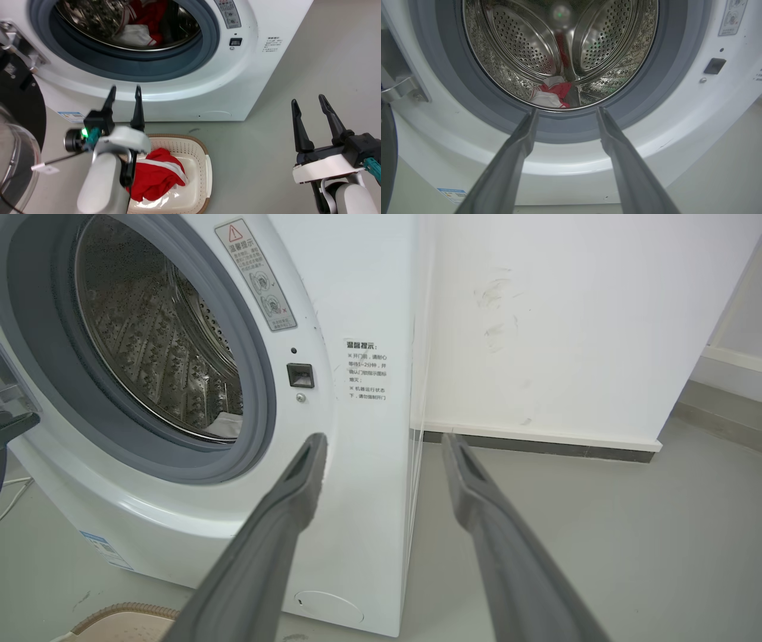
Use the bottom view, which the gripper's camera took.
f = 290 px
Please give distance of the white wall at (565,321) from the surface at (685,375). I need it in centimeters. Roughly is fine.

34 cm

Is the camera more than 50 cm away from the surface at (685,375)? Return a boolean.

true

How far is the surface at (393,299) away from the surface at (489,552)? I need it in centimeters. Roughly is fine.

17 cm

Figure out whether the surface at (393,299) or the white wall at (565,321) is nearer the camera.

the surface at (393,299)

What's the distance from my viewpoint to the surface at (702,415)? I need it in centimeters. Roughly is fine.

97 cm

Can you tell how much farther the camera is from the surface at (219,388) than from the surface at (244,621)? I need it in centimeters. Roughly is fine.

56 cm

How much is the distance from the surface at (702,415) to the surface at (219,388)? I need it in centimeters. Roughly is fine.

151 cm

